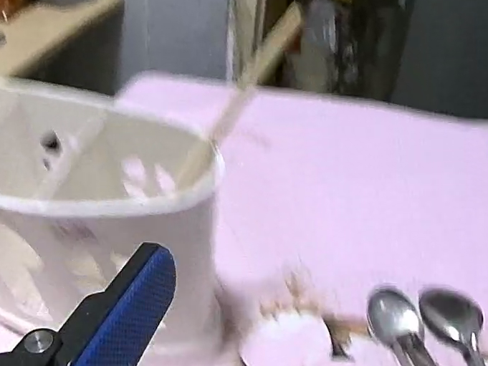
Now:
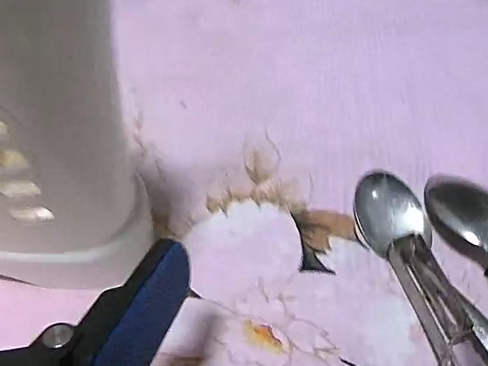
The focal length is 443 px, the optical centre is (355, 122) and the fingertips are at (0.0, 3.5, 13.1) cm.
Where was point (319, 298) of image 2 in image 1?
out of view
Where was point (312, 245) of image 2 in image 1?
[338, 339]
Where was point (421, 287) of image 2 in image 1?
out of view
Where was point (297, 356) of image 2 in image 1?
out of view
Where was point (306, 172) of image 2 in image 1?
[331, 287]
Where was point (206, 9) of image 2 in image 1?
[246, 152]
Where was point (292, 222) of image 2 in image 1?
[323, 324]
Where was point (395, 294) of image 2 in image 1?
out of view
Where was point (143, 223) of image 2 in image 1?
[218, 328]
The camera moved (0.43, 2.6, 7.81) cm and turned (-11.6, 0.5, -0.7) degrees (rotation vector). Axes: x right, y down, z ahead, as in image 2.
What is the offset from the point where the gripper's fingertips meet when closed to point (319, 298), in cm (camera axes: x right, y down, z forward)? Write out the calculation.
Match in image 1: out of view, so can't triangulate
Depth ≈ 16.0 cm
Right of the camera ≈ -1.4 cm
Down from the camera ≈ 6.7 cm
From the fingertips = (right, down, depth) - fingertips = (-1.4, 6.7, 16.0) - (0.0, 3.5, 13.1) = (-1.4, 3.2, 2.9) cm
Is that point where the fingertips would close? no
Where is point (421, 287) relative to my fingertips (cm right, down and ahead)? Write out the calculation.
Match in image 1: out of view, so can't triangulate
Depth ≈ 17.2 cm
Right of the camera ≈ 2.7 cm
Down from the camera ≈ 6.8 cm
From the fingertips = (right, down, depth) - fingertips = (2.7, 6.8, 17.2) - (0.0, 3.5, 13.1) = (2.7, 3.3, 4.1) cm
Is that point where the fingertips would close? no
